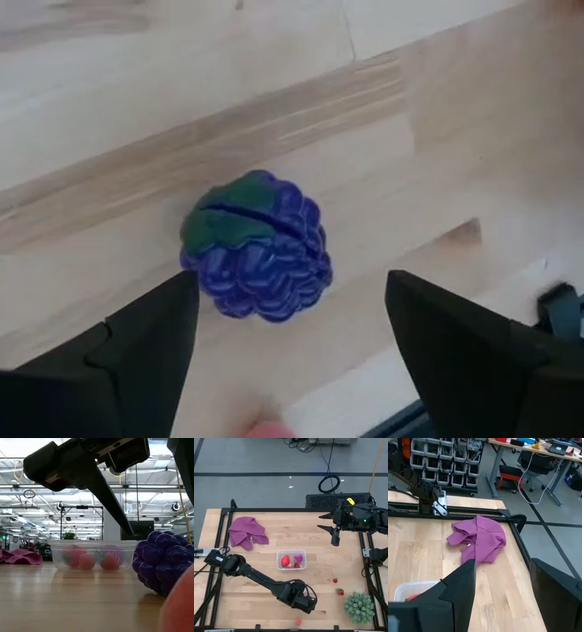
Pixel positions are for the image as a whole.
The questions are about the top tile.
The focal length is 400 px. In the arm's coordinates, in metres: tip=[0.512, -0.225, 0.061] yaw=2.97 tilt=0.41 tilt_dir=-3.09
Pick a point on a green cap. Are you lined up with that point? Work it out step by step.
Green cap: at (223, 228)
Where the gripper would land: (276, 274)
Offset right in the image ≈ -0.012 m
Offset up in the image ≈ 0.013 m
Image right, in the arm's axes = (cos(yaw), sin(yaw)) = (cos(2.97), sin(2.97)) = (-0.985, 0.171)
Image up, in the arm's axes = (-sin(yaw), cos(yaw)) = (-0.171, -0.985)
Move = offset right · image right + offset up · image up = -0.012 · (-0.985, 0.171) + 0.013 · (-0.171, -0.985) = (0.010, -0.015) m
New position = tip + move = (0.512, -0.225) + (0.010, -0.015) = (0.522, -0.240) m
Distance to move = √(0.010² + (-0.015)²) = 0.018 m
Lined up (within 0.02 m)? 0.018 < 0.02, so yes
